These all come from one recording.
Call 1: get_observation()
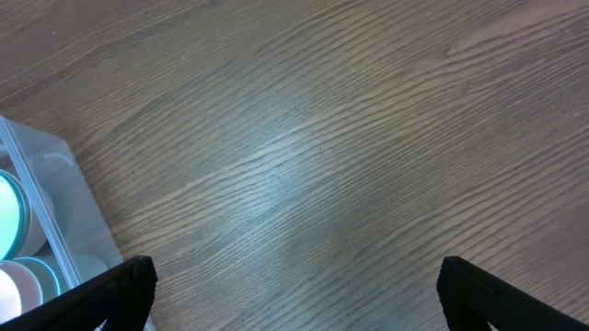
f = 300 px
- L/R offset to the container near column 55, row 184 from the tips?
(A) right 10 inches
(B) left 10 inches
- (B) left 10 inches
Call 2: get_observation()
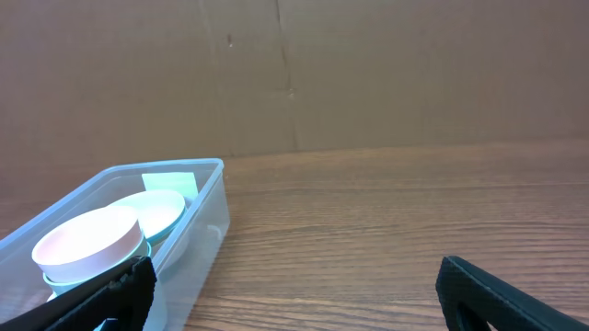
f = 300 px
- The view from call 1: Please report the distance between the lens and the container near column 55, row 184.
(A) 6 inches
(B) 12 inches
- (B) 12 inches
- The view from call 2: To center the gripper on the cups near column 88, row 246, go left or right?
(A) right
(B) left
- (B) left
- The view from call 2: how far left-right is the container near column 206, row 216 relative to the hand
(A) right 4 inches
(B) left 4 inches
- (B) left 4 inches
